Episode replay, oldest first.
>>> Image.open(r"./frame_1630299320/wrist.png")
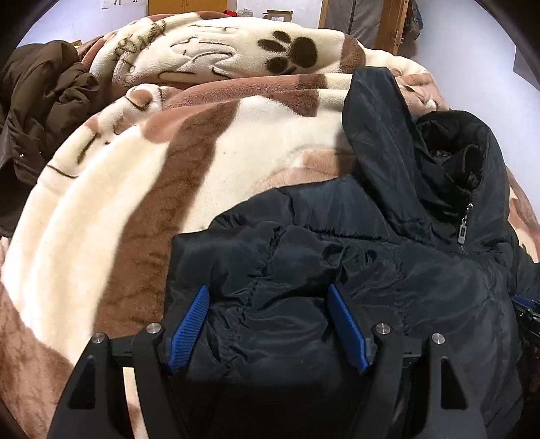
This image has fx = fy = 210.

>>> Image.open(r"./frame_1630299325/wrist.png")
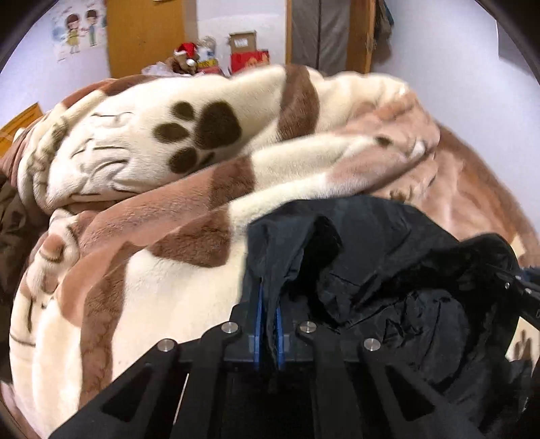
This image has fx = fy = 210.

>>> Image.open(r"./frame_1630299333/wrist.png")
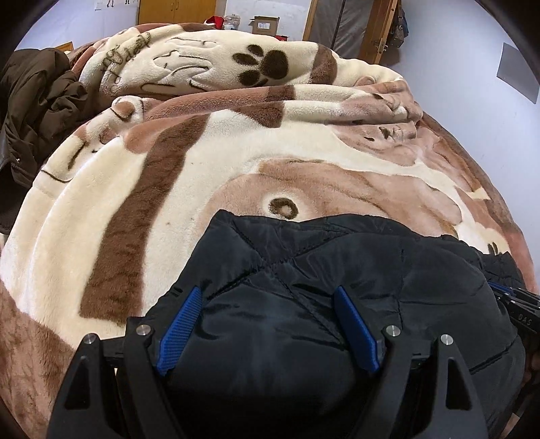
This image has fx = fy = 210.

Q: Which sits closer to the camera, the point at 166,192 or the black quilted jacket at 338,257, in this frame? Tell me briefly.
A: Going with the black quilted jacket at 338,257.
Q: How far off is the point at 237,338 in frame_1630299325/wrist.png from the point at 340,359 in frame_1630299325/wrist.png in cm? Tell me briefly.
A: Looks like 3.8 cm.
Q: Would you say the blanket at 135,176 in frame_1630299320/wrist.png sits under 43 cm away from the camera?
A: yes
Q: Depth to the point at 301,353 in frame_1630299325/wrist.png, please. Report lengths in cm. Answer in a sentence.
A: Its depth is about 6.5 cm.
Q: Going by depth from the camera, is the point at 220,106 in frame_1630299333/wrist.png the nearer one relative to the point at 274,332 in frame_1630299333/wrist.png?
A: no
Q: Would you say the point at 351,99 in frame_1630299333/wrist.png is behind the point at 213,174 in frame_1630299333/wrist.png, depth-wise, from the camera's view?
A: yes
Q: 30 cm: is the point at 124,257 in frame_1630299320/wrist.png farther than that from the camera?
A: no
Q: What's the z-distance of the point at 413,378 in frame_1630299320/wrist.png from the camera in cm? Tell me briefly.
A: 5.2 cm or so.
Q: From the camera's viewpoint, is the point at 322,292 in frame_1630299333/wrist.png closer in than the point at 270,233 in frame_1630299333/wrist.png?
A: yes
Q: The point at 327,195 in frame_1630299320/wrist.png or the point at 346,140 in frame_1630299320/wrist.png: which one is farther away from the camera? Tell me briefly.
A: Probably the point at 346,140 in frame_1630299320/wrist.png.
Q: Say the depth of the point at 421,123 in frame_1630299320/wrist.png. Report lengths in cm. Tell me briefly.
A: Somewhere near 21.5 cm.
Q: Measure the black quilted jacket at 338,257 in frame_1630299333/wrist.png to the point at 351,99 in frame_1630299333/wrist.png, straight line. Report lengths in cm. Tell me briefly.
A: approx 42.4 cm
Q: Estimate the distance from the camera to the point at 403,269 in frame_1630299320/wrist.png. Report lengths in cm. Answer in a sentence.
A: Its depth is about 12.0 cm.
